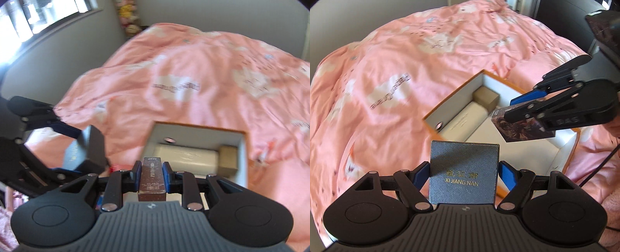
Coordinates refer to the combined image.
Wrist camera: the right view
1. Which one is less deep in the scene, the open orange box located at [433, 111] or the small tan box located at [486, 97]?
the open orange box
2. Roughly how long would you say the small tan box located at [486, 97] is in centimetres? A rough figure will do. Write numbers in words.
seven centimetres
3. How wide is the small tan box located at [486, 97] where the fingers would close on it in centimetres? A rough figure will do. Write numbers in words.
five centimetres
